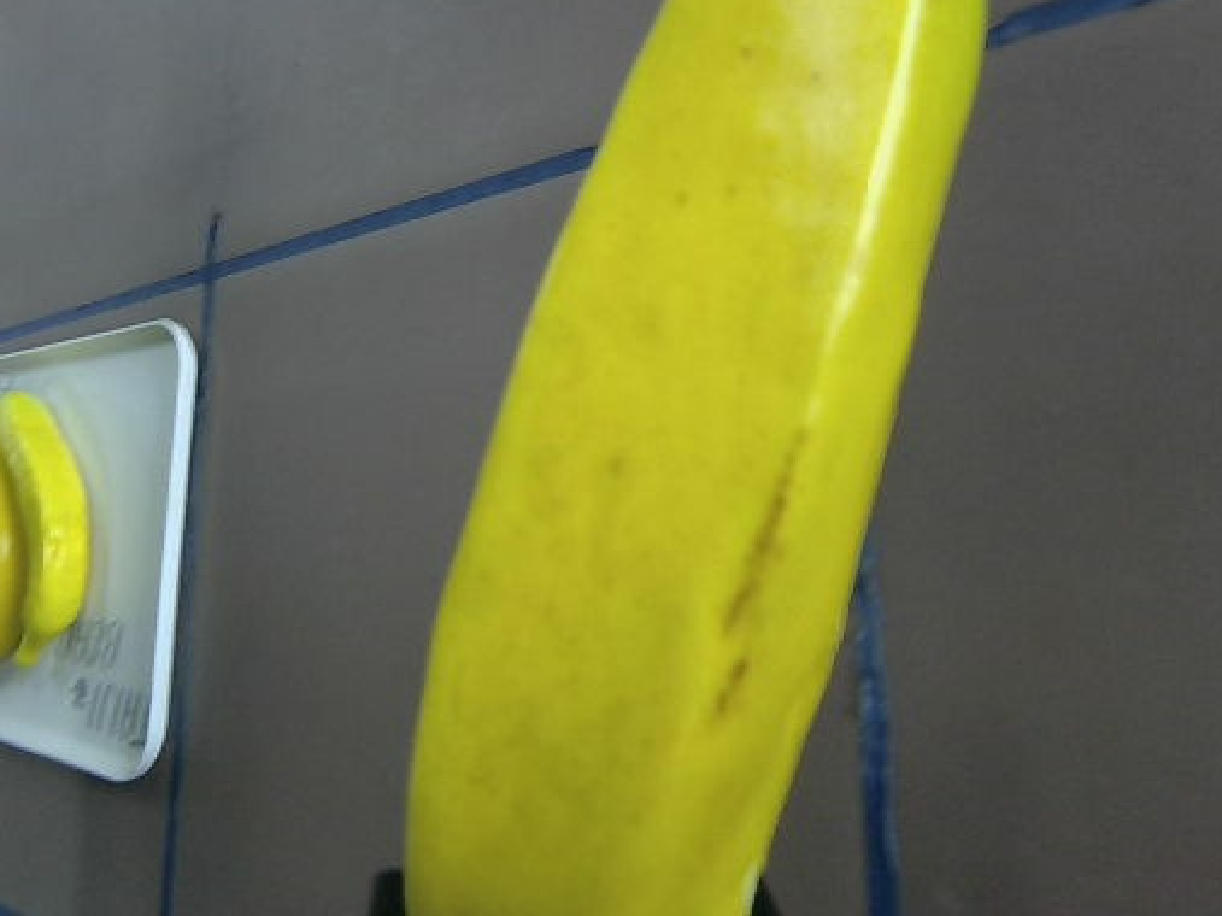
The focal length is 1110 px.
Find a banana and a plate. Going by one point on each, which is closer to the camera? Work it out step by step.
Banana: at (642, 613), depth ~ 10.8 cm
Plate: at (90, 709), depth ~ 68.6 cm
Comparison: 10.8 < 68.6
Closer to the camera: banana
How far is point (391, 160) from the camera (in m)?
0.565
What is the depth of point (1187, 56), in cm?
31.7
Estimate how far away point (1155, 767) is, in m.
0.293
